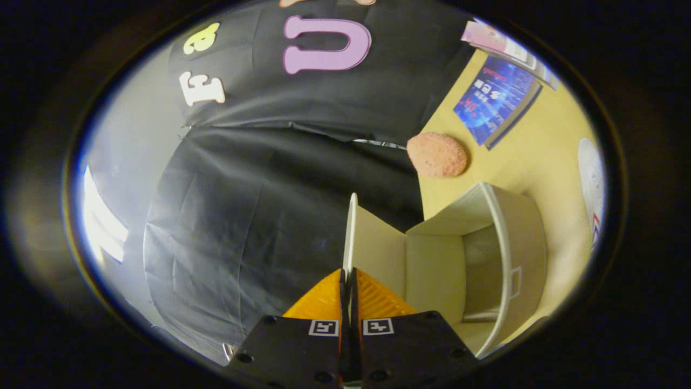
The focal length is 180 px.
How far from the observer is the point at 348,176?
721 millimetres

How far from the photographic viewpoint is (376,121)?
2.304ft

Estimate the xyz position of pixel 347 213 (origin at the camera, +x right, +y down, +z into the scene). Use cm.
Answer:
(-1.1, 4.9, 65.6)

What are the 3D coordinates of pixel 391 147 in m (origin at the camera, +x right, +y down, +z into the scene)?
(0.201, -0.303, 0.806)

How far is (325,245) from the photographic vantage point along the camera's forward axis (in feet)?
1.99

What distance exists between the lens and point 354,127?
0.75 m

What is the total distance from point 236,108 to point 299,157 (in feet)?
1.53

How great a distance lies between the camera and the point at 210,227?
0.57 m

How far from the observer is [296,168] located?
712 mm

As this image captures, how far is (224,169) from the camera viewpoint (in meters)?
0.66

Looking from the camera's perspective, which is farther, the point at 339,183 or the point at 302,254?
the point at 339,183

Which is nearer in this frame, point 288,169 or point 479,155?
point 479,155

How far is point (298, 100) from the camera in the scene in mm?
618

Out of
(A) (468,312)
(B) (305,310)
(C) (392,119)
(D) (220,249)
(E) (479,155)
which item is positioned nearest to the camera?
(B) (305,310)

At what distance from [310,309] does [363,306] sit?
0.096 feet

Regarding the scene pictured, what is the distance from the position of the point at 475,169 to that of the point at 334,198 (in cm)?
48.9

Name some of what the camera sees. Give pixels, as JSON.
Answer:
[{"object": "box lid", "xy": [352, 232]}]

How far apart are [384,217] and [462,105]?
524mm
